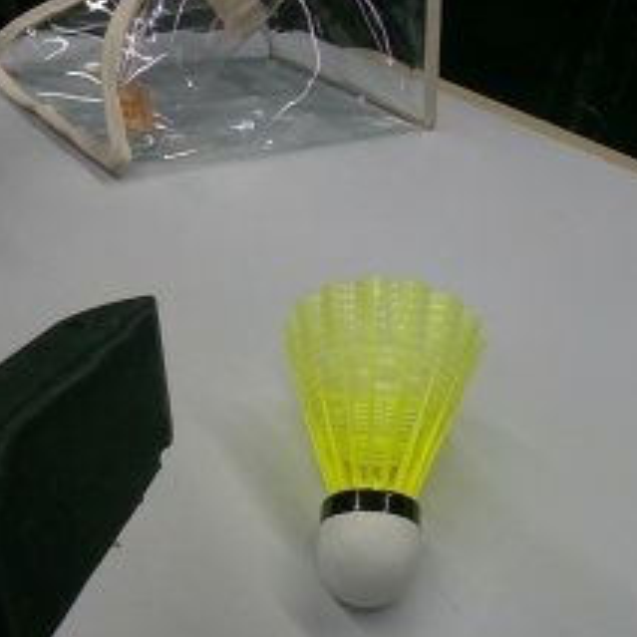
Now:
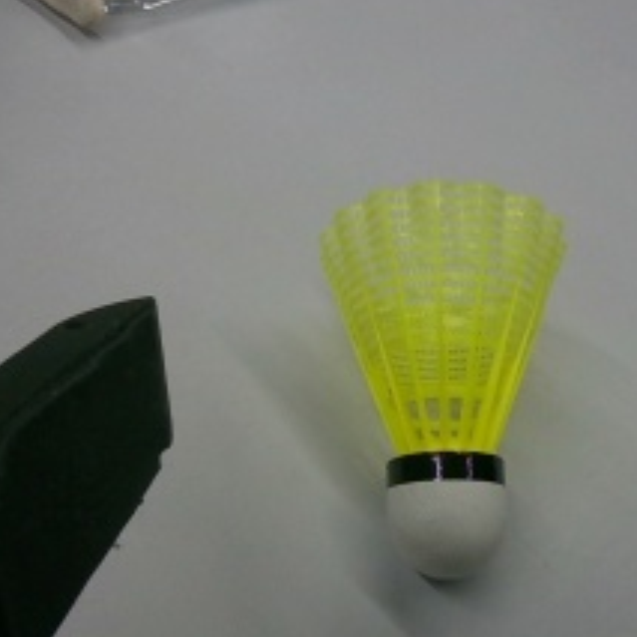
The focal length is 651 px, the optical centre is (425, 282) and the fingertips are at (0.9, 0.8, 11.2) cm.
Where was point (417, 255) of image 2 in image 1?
[357, 333]
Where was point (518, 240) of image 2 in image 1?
[440, 328]
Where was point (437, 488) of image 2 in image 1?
[359, 517]
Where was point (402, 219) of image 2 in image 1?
[349, 306]
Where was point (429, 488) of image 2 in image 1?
[353, 518]
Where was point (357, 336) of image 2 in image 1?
[307, 402]
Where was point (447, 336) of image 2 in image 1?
[377, 397]
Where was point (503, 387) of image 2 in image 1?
[423, 444]
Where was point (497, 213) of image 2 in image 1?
[424, 305]
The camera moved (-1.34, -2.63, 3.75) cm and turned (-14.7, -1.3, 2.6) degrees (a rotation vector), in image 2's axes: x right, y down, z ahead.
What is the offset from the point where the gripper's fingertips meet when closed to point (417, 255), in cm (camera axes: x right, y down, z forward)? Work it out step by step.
Match in image 1: (357, 333)
Lens distortion: small
With the camera's turn undone = (357, 333) rotated by (14.7, 1.3, -2.6) degrees = (370, 168)
Disparity in y = 168 - 255 = -87 px
Pixels from centre = 168 - 282 = -114 px
Depth = (focal length * move down - pixels from centre * move ahead) / disparity = (651 * (-2.63) - (-114) * 3.75) / (-87) = (-1712.13 - (-427.5)) / (-87) = -1284.63 / (-87) = 14.8 cm
Right of the camera = (x - centre x) * depth / focal length = (417 - 425) * 14.8 / 651 = -0.2 cm
Down from the camera = (y - centre y) * depth / focal length = (255 - 282) * 14.8 / 651 = -0.6 cm
From the fingertips = (right, down, depth) - fingertips = (-0.2, -0.6, 14.8) - (0.9, 0.8, 11.2) = (-1.1, -1.4, 3.6) cm
Would closing now pinch that exact spot? no
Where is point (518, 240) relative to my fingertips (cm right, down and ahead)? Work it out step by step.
Match in image 1: (440, 328)
Lens distortion: small
With the camera's turn undone = (440, 328) rotated by (14.7, 1.3, -2.6) degrees = (453, 158)
Disparity in y = 158 - 240 = -82 px
Pixels from centre = 158 - 282 = -124 px
Depth = (focal length * move down - pixels from centre * move ahead) / disparity = (651 * (-2.63) - (-124) * 3.75) / (-82) = (-1712.13 - (-465)) / (-82) = -1247.13 / (-82) = 15.2 cm
Right of the camera = (x - centre x) * depth / focal length = (518 - 425) * 15.2 / 651 = 2.2 cm
Down from the camera = (y - centre y) * depth / focal length = (240 - 282) * 15.2 / 651 = -1.0 cm
From the fingertips = (right, down, depth) - fingertips = (2.2, -1.0, 15.2) - (0.9, 0.8, 11.2) = (1.3, -1.8, 4.0) cm
Would closing now pinch that exact spot? no
